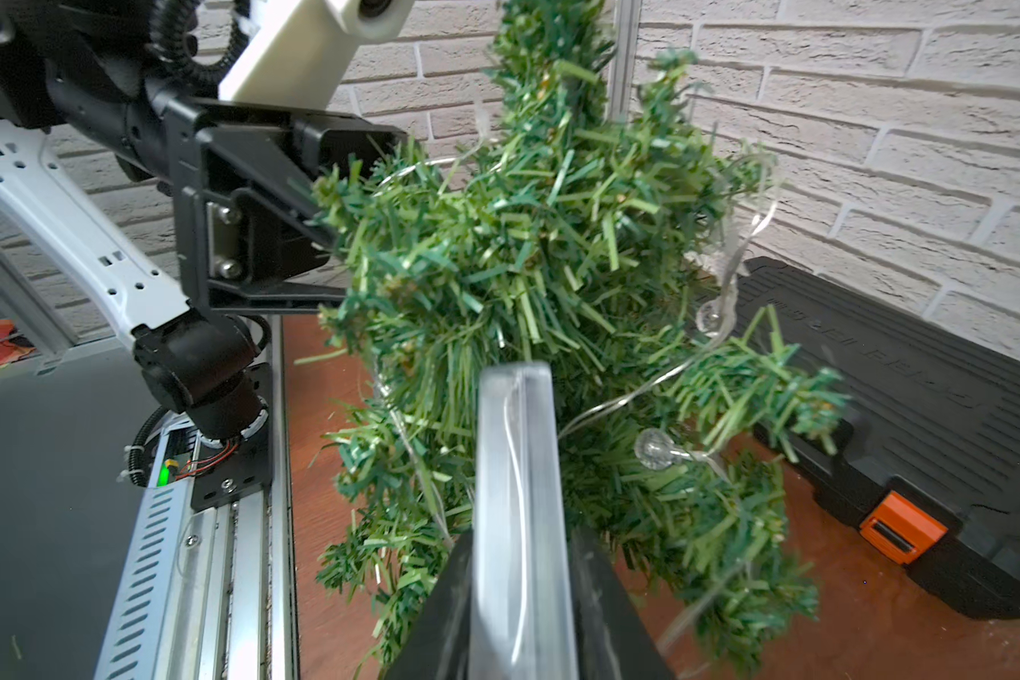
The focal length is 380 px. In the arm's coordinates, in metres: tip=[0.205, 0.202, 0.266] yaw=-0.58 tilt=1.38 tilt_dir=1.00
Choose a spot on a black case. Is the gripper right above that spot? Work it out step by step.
Black case: at (967, 431)
Where the gripper would land: below the picture
Gap right in the picture ≈ 0.371 m
Gap up in the picture ≈ 0.171 m
Picture right, in the arm's axes = (cos(yaw), sin(yaw)) = (cos(-0.58), sin(-0.58)) = (0.836, -0.548)
Picture up, in the arm's axes = (-sin(yaw), cos(yaw)) = (0.548, 0.836)
Move = gap right × picture right + gap up × picture up = 0.371 × (0.836, -0.548) + 0.171 × (0.548, 0.836) = (0.404, -0.060) m
New position = tip + move = (0.205, 0.202) + (0.404, -0.060) = (0.609, 0.142) m
Length of the move = √(0.404² + (-0.060)²) = 0.408 m
Lined up (within 0.02 m)? 0.408 ≥ 0.02, so no
